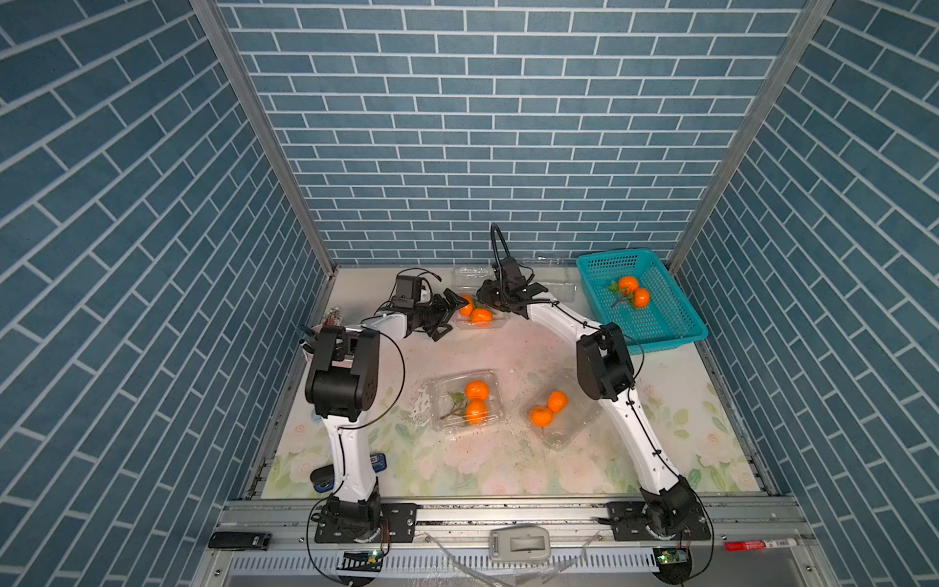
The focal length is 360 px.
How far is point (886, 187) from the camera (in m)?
0.602
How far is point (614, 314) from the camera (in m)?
1.111
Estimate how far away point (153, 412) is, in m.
0.605
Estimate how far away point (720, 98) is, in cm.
86.0
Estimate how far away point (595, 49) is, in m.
0.776
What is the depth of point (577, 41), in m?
0.762
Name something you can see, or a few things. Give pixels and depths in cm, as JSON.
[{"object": "middle orange pair with leaves", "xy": [627, 284], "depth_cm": 112.9}, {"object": "front left orange pair", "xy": [472, 404], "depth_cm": 86.6}, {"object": "grey box on rail", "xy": [514, 544], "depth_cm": 70.7}, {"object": "black device on rail", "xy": [230, 541], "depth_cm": 69.3}, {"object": "front right orange pair", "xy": [542, 416], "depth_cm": 85.6}]
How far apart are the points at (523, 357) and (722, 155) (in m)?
0.767
